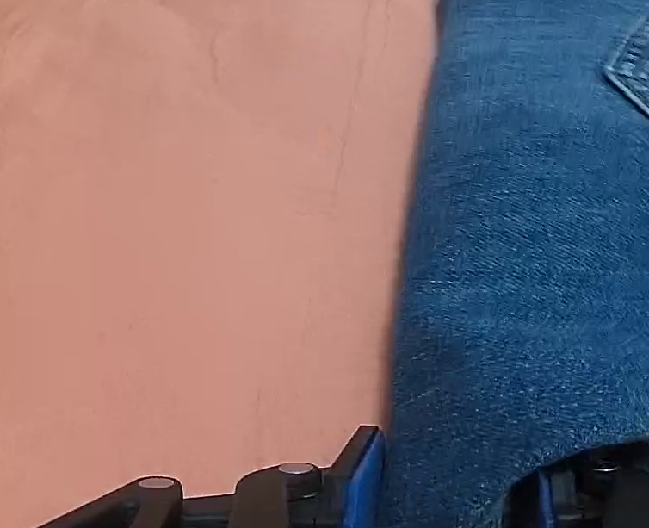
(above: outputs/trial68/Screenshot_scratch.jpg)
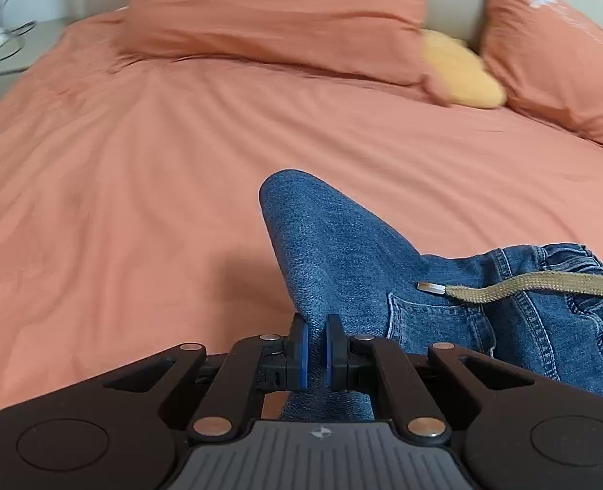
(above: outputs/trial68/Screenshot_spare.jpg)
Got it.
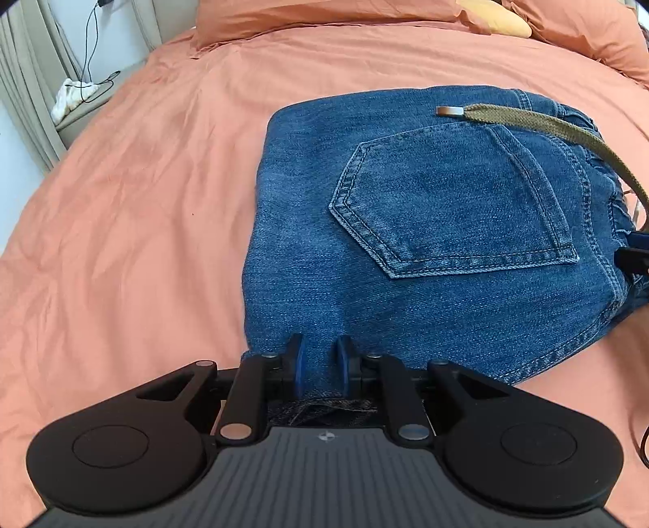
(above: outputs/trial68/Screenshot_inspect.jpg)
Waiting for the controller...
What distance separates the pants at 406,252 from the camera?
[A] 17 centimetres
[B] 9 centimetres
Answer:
A
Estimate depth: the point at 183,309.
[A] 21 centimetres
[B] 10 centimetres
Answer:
A
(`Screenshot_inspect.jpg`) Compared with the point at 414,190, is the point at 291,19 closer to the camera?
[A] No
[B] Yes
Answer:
A
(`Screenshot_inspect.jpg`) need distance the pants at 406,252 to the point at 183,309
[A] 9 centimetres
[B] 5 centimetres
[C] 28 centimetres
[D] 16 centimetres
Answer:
D
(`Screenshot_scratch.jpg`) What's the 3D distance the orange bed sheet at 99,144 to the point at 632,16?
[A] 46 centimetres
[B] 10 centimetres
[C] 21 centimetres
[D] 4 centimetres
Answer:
C
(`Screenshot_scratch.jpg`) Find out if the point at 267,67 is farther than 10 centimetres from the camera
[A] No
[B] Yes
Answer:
B
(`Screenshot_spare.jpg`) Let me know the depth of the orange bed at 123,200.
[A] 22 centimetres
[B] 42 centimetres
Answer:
B
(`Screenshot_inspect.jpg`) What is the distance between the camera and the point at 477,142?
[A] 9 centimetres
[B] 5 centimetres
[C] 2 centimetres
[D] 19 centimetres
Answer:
D
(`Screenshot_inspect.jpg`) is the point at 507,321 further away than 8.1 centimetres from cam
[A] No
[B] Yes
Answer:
B
